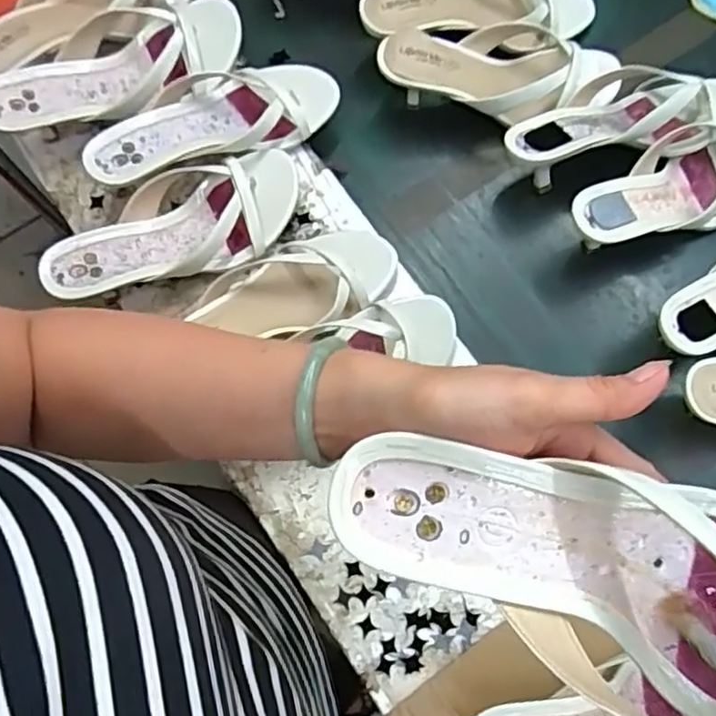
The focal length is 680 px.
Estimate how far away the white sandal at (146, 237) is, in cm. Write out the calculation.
Opposite edges: (43, 253), (298, 198)
Actual size ≈ 22.9 cm
Size in the image = sqrt((298 - 43)^2 + (253 - 198)^2) = 261 px
Depth = focal length * actual size / size in the image = 680 * 22.9 / 261 = 59.7 cm
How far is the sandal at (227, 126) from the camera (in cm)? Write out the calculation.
Opposite edges: (82, 151), (339, 87)
Actual size ≈ 24.1 cm
Size in the image = sqrt((339 - 82)^2 + (151 - 87)^2) = 265 px
Depth = focal length * actual size / size in the image = 680 * 24.1 / 265 = 61.8 cm
